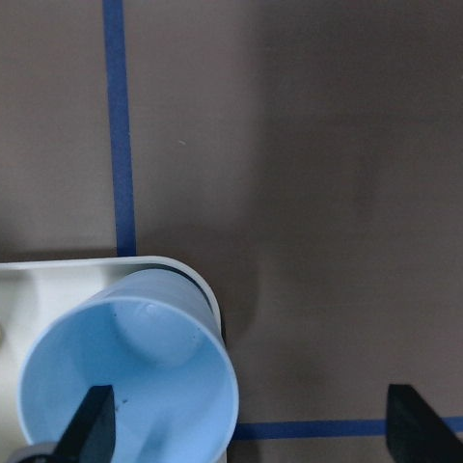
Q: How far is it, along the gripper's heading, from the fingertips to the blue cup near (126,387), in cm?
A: 5.3 cm along the approach axis.
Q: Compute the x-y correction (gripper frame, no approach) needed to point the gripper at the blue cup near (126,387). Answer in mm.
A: Move 58 mm left and 23 mm down.
